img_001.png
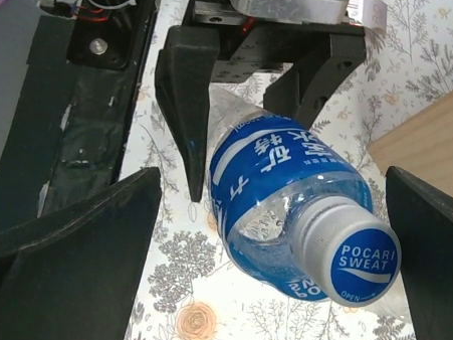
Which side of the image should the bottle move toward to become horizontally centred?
left
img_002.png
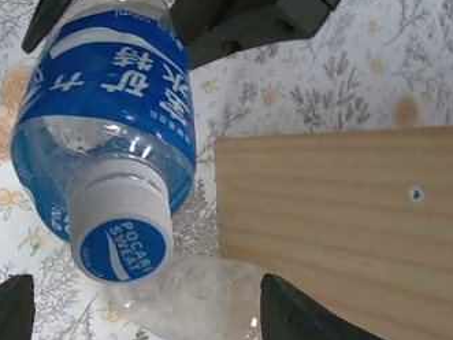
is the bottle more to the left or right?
left
